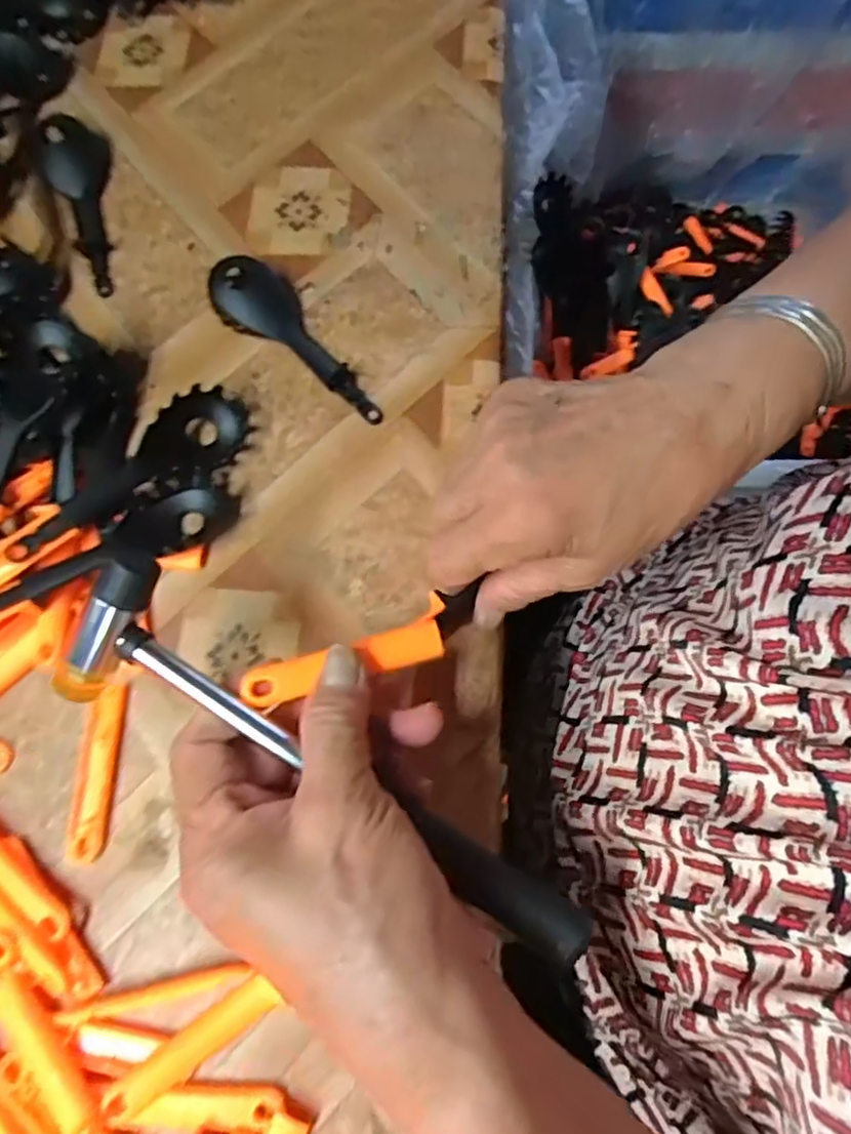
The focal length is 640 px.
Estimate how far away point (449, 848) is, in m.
0.215
